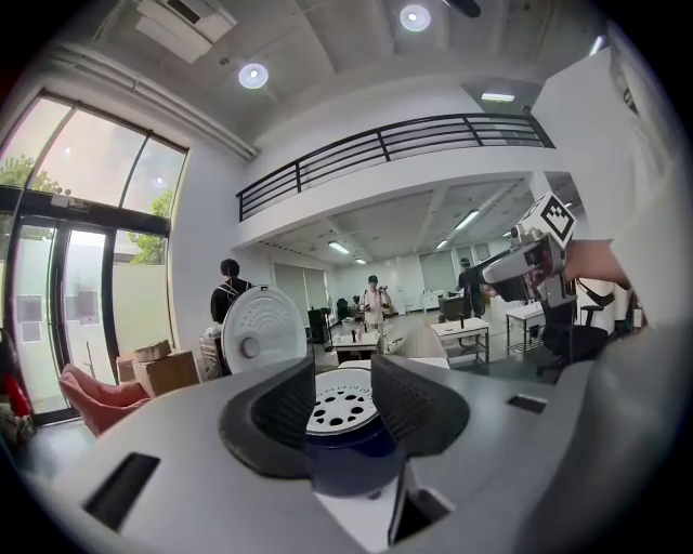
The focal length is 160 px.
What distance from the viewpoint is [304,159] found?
255.1 centimetres

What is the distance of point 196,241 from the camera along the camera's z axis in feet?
7.253

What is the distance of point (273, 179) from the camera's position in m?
2.822

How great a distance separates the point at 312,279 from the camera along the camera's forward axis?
18.758ft

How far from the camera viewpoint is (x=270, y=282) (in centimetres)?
380.7

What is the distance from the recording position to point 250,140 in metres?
2.896

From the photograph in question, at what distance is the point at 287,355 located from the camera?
39.9 centimetres

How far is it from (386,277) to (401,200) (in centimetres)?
296.8

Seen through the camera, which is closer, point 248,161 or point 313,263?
point 248,161

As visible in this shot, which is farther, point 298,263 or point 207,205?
point 298,263

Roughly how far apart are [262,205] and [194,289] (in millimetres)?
1983

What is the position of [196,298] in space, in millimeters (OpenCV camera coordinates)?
(-2321, 349, 2100)

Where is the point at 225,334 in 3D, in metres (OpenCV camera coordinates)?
(-0.212, 0.108, 0.253)

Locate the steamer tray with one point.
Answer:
[344,407]

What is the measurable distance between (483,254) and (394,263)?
3049mm

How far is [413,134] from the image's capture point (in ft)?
6.471

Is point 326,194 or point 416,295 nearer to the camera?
point 326,194

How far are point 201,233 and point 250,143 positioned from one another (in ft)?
8.215
